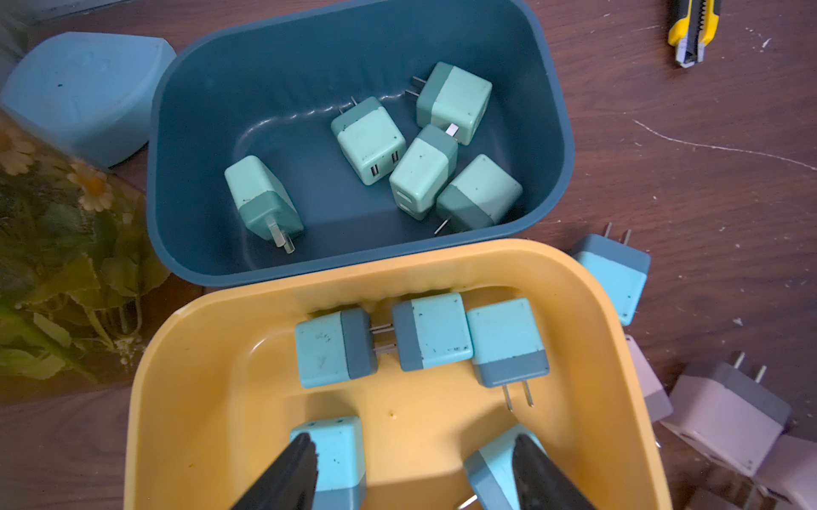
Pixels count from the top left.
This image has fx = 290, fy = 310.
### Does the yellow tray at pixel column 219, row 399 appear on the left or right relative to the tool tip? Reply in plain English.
Relative to the gripper, the yellow tray at pixel column 219, row 399 is on the left.

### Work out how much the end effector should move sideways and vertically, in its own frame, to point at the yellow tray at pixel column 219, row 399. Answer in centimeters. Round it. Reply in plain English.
The alignment correction needed for the yellow tray at pixel column 219, row 399 in the gripper's frame is 13 centimeters to the left and 7 centimeters down.

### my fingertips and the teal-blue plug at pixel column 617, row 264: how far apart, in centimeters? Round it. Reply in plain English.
The separation between the fingertips and the teal-blue plug at pixel column 617, row 264 measures 17 centimeters.

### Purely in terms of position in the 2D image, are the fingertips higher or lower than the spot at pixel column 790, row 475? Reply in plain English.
The fingertips are higher in the 2D image.

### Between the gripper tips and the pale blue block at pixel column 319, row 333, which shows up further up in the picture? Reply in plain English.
In the picture, the pale blue block at pixel column 319, row 333 appears further up.

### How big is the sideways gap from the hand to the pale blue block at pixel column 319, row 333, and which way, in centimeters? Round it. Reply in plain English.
The sideways correction needed to align the end effector with the pale blue block at pixel column 319, row 333 is 6 centimeters to the left.

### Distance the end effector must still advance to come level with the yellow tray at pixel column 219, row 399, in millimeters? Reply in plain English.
The forward offset of the yellow tray at pixel column 219, row 399 from the gripper's fingertips along the gripper's pointing direction is 73 millimeters.

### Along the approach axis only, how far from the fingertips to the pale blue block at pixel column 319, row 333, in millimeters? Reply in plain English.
Counting only the direction the gripper points, the pale blue block at pixel column 319, row 333 is ahead of the jaw tips by 85 millimeters.

